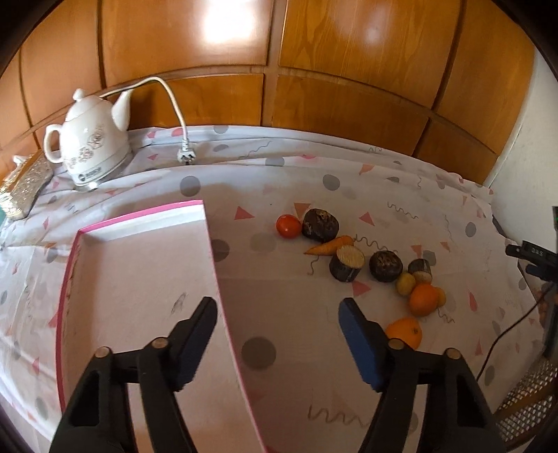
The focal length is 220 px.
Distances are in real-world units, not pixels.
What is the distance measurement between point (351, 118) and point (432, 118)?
225 millimetres

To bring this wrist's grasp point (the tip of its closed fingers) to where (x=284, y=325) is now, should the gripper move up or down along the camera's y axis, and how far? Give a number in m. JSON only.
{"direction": "down", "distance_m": 0.043}

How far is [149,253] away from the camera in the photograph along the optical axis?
217mm

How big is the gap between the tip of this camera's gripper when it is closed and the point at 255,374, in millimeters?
86

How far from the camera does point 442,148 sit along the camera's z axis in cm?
41.1

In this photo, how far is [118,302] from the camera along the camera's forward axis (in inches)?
6.88

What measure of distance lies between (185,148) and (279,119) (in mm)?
206

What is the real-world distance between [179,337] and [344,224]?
0.870ft

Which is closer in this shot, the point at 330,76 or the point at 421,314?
the point at 421,314

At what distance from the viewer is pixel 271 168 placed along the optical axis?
1.046 feet

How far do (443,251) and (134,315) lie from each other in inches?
17.61

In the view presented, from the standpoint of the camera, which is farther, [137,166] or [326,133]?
[326,133]

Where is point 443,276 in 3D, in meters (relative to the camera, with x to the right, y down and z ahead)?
(0.254, 0.051, 0.254)

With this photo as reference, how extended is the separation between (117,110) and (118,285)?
318mm

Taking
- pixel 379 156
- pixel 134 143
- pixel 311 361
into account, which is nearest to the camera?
pixel 311 361

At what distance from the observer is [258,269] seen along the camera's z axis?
9.01 inches

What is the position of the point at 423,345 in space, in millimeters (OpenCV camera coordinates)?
(169, 119, 185)

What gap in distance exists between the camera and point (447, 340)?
0.188m

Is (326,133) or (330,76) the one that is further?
(326,133)

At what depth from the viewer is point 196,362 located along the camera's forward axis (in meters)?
0.076

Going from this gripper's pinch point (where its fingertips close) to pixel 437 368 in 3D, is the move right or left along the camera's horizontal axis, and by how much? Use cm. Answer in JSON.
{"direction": "right", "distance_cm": 6.5}

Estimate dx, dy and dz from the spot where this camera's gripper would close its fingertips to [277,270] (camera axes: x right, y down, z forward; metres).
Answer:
(0.000, -0.005, 0.101)

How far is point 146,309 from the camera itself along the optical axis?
17.7 centimetres

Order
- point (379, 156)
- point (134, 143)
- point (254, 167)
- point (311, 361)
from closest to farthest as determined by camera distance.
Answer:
1. point (311, 361)
2. point (254, 167)
3. point (134, 143)
4. point (379, 156)

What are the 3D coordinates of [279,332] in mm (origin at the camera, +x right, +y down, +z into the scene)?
(2, 84, 188)

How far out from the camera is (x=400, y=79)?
0.297 meters

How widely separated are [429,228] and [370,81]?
317 millimetres
